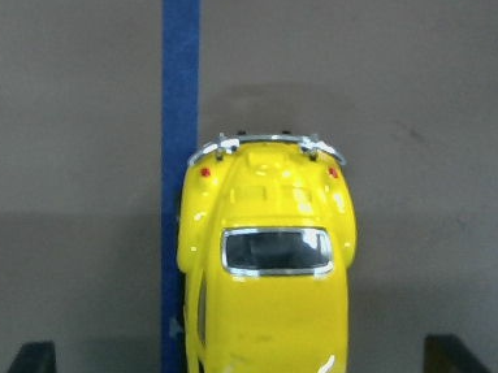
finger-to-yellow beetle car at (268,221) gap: 4.5 cm
